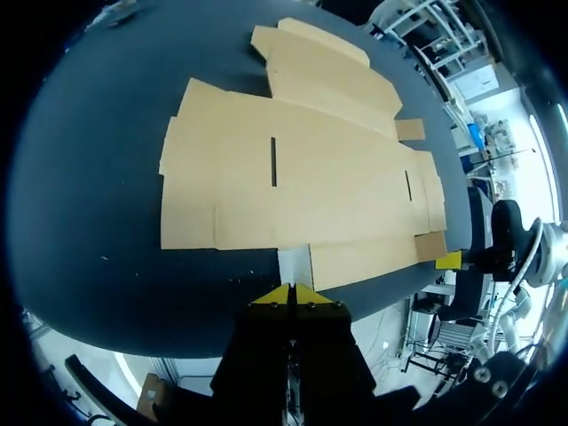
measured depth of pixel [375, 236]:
18.4 cm.
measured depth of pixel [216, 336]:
11.3 cm.
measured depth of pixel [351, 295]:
16.5 cm.
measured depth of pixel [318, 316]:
6.8 cm.
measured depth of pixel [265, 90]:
15.2 cm.
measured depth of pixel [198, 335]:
10.7 cm.
